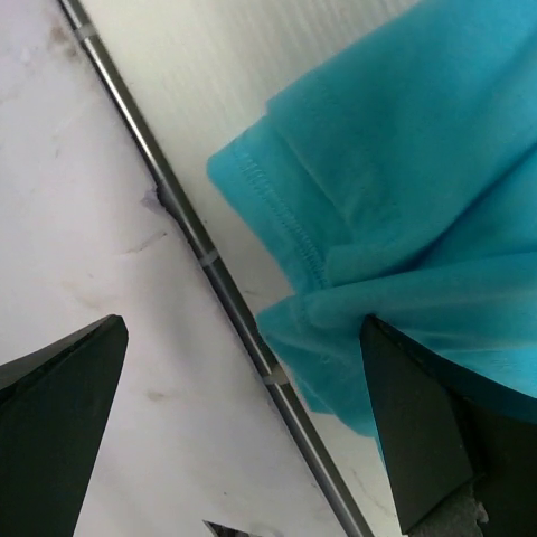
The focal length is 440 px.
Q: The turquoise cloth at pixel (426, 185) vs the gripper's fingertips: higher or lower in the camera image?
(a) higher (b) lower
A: (a) higher
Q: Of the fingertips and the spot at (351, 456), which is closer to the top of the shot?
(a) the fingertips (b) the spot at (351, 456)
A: (a) the fingertips
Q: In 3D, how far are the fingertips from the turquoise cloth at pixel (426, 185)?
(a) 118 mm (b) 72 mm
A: (b) 72 mm
